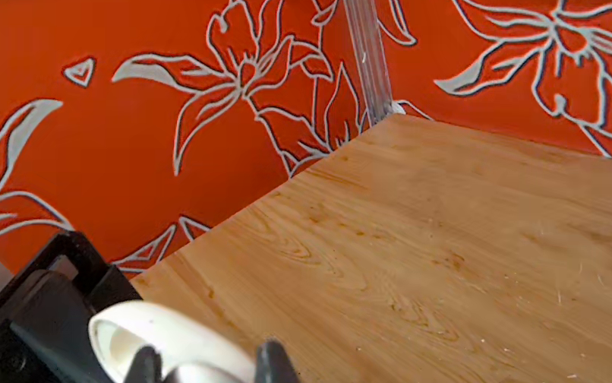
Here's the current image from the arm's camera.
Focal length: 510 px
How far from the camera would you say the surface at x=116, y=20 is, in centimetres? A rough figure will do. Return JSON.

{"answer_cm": 63}

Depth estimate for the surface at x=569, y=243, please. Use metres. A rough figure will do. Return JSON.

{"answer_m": 0.59}

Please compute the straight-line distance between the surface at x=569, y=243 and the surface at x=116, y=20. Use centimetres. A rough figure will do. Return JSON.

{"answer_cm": 57}

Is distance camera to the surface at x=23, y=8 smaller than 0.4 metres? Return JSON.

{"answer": false}

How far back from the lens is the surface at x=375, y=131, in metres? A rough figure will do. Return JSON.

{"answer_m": 0.89}

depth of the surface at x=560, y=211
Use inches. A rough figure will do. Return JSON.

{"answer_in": 25}

